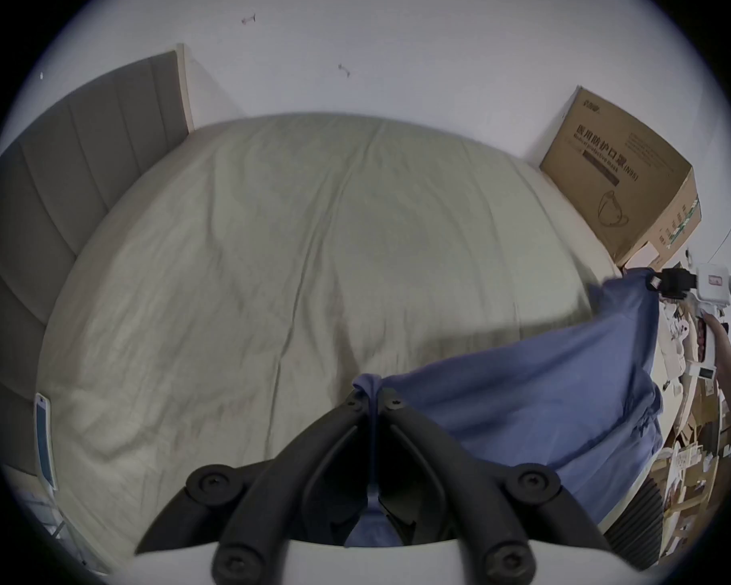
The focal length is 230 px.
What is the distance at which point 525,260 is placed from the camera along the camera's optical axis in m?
0.308

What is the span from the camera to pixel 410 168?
1.344ft

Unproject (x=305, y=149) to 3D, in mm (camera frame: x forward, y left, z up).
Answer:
(416, 130, 306)

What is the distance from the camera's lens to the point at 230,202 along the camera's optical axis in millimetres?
295

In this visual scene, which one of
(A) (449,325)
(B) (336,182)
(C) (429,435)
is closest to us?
(C) (429,435)

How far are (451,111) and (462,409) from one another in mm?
849

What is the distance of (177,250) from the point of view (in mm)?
236

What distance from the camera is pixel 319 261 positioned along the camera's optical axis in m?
0.250

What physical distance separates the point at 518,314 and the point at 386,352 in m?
0.182

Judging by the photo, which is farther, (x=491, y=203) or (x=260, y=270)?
(x=491, y=203)

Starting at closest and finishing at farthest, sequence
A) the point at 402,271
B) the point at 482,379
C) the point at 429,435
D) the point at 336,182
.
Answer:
1. the point at 429,435
2. the point at 482,379
3. the point at 402,271
4. the point at 336,182

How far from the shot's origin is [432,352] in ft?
0.684

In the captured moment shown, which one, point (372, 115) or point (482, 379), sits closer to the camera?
point (482, 379)

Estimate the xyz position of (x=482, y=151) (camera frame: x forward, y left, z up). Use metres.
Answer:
(0.609, -0.391, 0.479)

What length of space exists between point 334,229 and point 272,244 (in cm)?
7.9

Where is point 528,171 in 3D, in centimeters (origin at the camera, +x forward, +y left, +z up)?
(62.9, -60.5, 45.7)

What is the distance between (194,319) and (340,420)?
0.666 feet

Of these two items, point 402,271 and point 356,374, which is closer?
point 356,374

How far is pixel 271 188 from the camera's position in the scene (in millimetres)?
321

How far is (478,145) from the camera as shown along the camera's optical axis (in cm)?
65.1

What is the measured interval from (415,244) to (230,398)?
0.873 ft

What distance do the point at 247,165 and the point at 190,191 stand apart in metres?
0.119

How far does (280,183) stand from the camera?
330 millimetres
